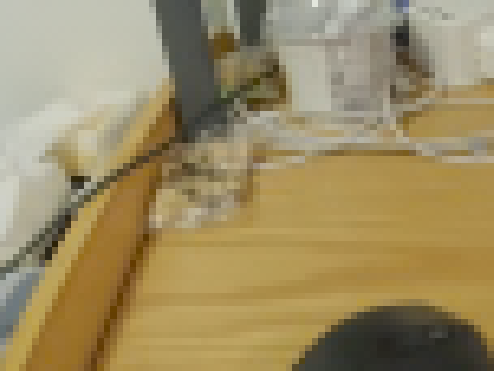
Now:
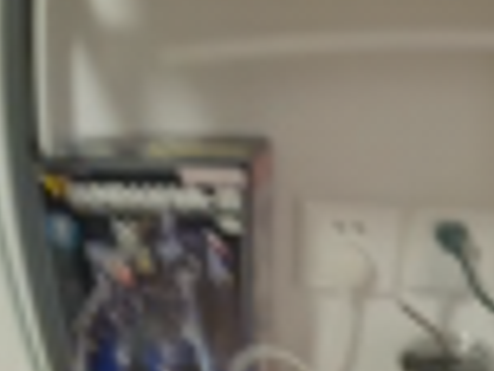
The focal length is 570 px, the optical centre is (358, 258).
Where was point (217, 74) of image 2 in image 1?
out of view
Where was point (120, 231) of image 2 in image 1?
out of view
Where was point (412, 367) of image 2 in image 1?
out of view
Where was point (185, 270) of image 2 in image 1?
out of view
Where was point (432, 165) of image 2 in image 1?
out of view
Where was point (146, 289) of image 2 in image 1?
out of view
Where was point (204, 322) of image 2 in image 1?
out of view
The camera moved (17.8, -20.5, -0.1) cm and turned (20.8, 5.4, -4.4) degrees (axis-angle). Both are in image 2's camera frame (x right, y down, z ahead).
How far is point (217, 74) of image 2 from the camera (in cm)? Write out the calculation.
In image 1: out of view, so can't triangulate
Depth by eye ≈ 46.3 cm
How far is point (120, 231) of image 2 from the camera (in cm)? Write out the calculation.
In image 1: out of view, so can't triangulate
Depth by eye ≈ 43.4 cm
